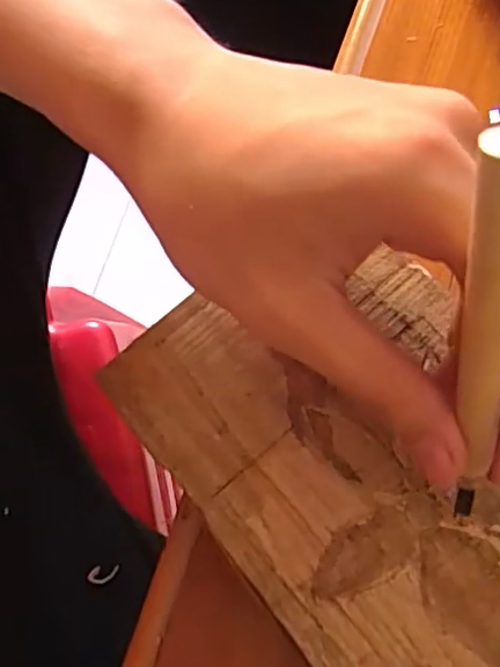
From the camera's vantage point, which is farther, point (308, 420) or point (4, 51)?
point (308, 420)

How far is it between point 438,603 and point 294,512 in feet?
0.172

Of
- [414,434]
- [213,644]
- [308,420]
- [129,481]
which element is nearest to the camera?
[414,434]

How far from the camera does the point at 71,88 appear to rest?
6.79 inches

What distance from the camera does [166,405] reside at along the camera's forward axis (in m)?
0.223

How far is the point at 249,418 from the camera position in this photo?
0.724 feet

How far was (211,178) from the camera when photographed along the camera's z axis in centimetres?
15.4

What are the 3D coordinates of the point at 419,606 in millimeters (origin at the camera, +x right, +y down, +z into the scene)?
(54, 84, 205)

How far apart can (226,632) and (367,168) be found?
0.609ft

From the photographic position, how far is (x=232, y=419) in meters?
0.221

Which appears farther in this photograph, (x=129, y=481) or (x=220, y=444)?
(x=129, y=481)

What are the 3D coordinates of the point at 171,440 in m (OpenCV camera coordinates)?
(-0.025, 0.034, 0.221)

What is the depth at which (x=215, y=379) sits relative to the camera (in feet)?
0.737

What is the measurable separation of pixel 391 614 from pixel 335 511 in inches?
1.38

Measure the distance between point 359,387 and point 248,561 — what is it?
0.264ft

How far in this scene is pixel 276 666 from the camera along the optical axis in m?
0.242

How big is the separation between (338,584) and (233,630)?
0.195ft

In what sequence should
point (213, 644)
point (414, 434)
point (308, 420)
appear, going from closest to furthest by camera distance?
point (414, 434) < point (308, 420) < point (213, 644)

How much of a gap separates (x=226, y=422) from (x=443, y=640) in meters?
0.096

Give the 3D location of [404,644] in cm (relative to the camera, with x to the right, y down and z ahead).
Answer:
(4.9, 9.5, 20.4)

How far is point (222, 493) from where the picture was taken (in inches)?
8.52

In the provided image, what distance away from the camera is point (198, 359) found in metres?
0.226
